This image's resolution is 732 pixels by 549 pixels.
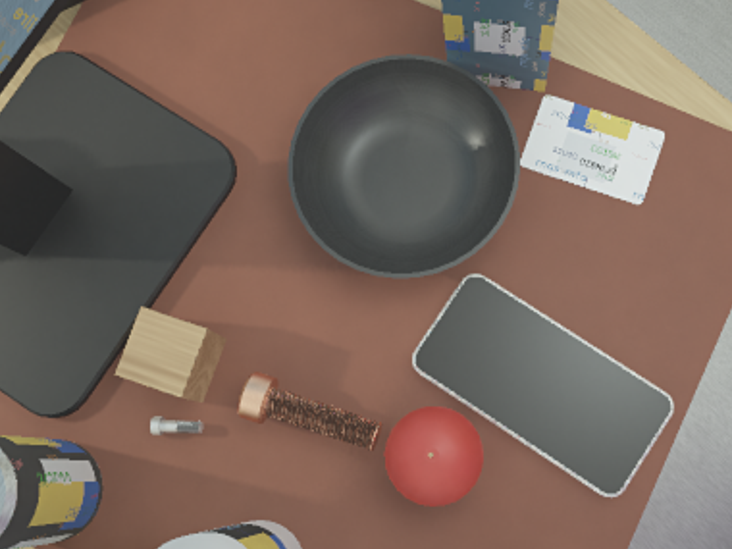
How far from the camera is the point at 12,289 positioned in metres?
0.647

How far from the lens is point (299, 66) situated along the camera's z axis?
0.665 m

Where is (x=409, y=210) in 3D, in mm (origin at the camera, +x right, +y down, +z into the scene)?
(30, -43, 630)

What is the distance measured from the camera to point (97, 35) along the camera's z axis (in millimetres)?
690

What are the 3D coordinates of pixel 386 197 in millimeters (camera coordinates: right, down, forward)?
(14, -52, 634)

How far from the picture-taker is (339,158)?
25.15 inches

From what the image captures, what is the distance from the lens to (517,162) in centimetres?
59.2

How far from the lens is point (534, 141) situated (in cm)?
63.2

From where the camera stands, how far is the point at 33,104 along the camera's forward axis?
67.3 centimetres

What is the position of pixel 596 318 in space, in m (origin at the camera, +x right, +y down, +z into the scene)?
(0.151, 0.029, 0.603)

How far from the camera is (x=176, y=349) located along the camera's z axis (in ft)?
1.928

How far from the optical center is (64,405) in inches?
24.65
